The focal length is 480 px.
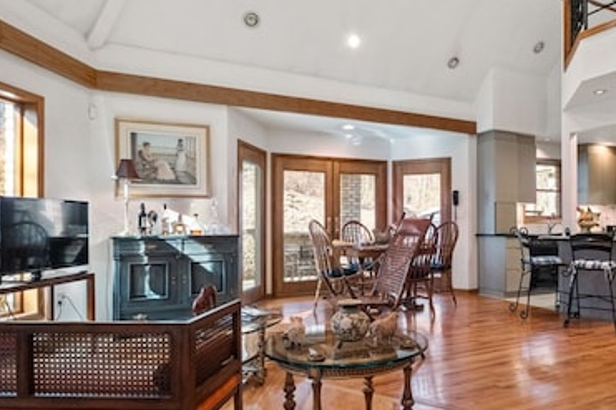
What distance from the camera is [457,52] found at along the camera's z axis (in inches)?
244

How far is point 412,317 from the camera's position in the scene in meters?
5.05

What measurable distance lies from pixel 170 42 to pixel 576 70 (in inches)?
165

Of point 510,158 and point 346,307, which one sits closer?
point 346,307

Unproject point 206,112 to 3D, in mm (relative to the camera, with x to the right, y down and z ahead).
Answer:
(-1064, -1022, 5570)

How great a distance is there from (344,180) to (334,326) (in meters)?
5.32

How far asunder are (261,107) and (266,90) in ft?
0.74

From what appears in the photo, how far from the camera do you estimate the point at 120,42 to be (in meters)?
5.25

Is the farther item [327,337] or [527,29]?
[527,29]

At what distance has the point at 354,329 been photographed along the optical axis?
2.13 metres

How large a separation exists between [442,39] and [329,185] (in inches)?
104

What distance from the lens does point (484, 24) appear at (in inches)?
235

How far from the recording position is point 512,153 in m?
6.63

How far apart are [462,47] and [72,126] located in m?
4.61

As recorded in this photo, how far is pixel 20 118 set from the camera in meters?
4.52

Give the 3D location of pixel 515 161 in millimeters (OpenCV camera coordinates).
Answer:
(3081, -645, 6645)

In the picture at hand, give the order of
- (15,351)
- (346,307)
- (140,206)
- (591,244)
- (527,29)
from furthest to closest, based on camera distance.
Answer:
(527,29)
(140,206)
(591,244)
(346,307)
(15,351)

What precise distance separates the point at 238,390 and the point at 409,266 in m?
2.02

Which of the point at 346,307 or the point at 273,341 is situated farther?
the point at 346,307

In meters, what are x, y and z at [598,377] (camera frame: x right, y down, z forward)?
(1.99, 1.19, 2.94)

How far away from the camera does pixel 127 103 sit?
209 inches

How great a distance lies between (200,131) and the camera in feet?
18.0

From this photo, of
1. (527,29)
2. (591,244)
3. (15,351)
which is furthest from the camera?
(527,29)
